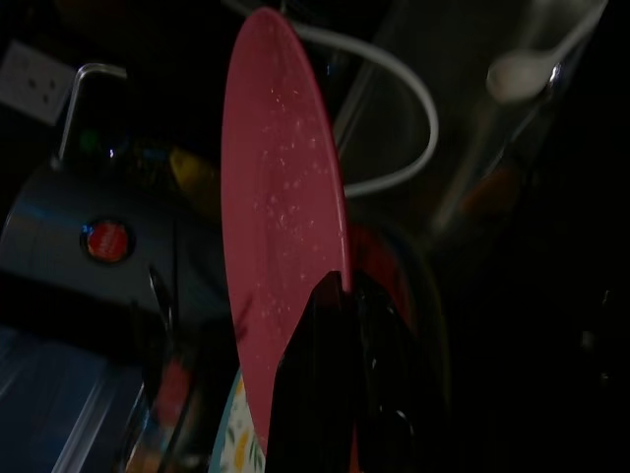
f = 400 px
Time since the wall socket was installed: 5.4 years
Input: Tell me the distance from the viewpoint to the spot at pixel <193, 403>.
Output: approx. 12.5 inches
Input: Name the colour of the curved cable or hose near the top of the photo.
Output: The curved cable or hose is white.
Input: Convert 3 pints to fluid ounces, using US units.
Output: Three US pints equal 48 US fluid ounces.
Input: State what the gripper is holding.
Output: A pink plate
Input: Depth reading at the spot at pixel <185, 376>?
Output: approx. 12.8 inches
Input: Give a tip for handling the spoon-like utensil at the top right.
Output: Pick it up by the handle
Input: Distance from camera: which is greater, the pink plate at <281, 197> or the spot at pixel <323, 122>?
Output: the pink plate at <281, 197>
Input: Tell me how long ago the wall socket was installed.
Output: The wall socket was installed 5.4 years ago.
